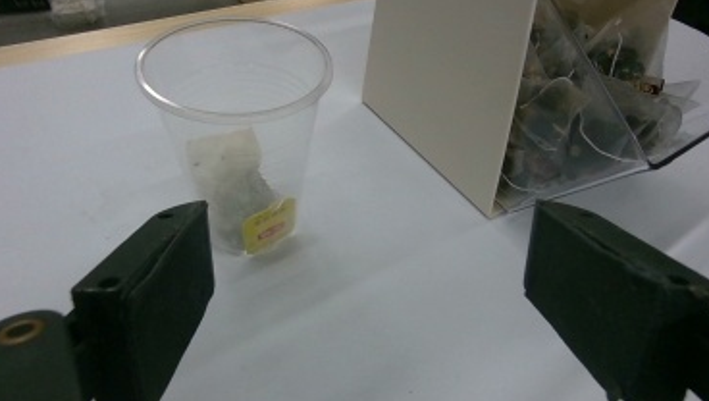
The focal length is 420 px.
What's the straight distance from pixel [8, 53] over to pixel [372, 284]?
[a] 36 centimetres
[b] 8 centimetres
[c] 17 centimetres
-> a
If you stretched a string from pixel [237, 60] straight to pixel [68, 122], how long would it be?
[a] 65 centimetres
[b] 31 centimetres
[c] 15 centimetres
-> c
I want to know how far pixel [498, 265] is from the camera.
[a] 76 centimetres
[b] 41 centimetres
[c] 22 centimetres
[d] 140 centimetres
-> c
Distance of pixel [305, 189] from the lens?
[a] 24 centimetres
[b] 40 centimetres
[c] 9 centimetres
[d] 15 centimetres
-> a
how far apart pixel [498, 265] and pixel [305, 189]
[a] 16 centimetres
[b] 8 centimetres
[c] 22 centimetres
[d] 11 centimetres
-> d
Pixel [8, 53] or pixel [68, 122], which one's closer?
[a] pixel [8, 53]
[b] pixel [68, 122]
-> b
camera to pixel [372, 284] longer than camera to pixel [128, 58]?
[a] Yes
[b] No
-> b
